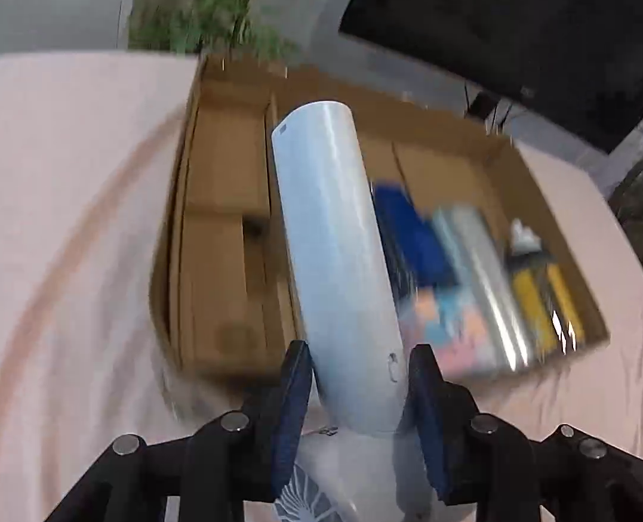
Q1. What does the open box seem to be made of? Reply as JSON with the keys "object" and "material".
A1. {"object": "open box", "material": "cardboard"}

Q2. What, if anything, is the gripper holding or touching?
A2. A whitish cylindrical roll

Q3. Need depth of the box at pixel [226, 213] from the camera.
A3. 0.274 meters

Q4. depth of the spot at [421, 392]
A4. 0.099 meters

Q5. depth from camera for the silver roll at pixel [476, 279]
A5. 0.272 meters

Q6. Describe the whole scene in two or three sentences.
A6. A black gripper holds a pale cylinder above a pale pink covered surface, where an open brown box sits with several items on its right side, including a shiny silver cylinder, something blue and a black and yellow bottle. The left side of the box looks mostly empty. Behind it are some green leaves and a large dark panel that looks like a screen.

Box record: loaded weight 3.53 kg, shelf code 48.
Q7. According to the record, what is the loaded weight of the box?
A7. The box's loaded weight is 3.53 kg.

